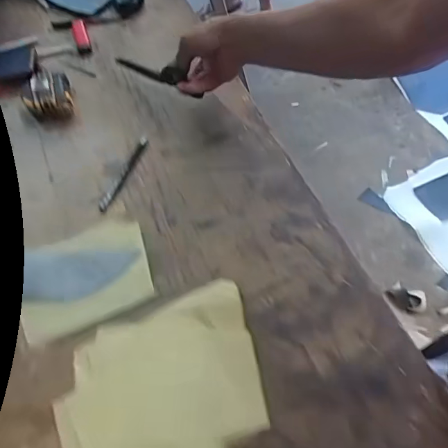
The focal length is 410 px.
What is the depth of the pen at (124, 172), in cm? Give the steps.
Edge pixels: (147, 139), (100, 212)
Physical size parallel to the image plane ≈ 12.8 cm
Size in the image = sqrt((147 - 100)^2 + (212 - 139)^2) = 87 px
Distance from the camera = focal length * physical size / size in the image = 410 * 12.8 / 87 = 60.3 cm
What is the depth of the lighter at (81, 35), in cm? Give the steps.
Edge pixels: (76, 19), (86, 55)
Physical size parallel to the image plane ≈ 7.0 cm
Size in the image = sqrt((86 - 76)^2 + (55 - 19)^2) = 37 px
Distance from the camera = focal length * physical size / size in the image = 410 * 7.0 / 37 = 77.6 cm
